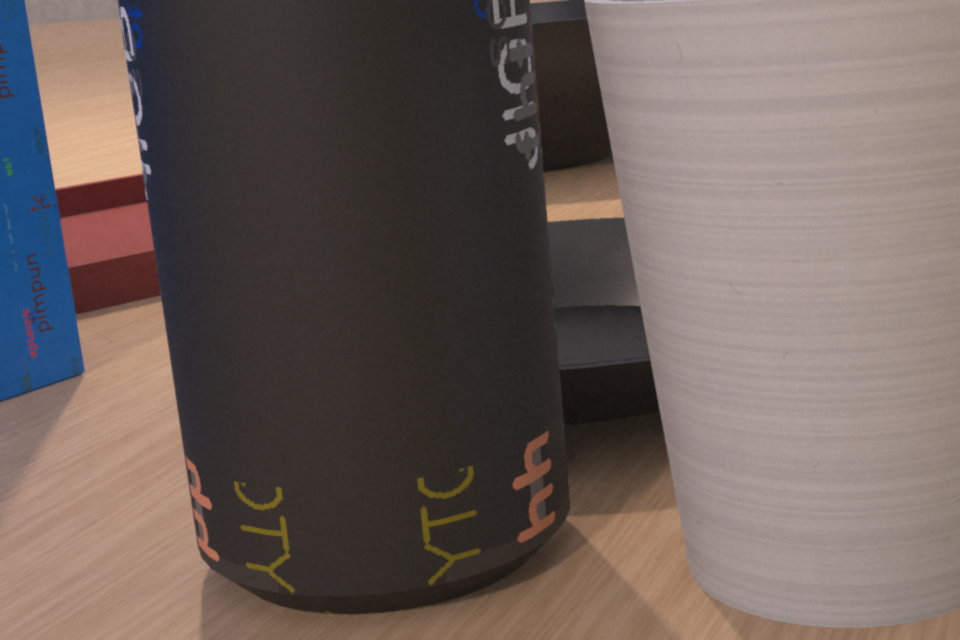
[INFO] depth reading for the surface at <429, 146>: 21.8 centimeters
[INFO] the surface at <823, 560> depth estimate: 21.6 centimeters
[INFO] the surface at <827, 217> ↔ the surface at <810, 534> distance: 4.8 centimeters
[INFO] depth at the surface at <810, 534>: 21.5 centimeters
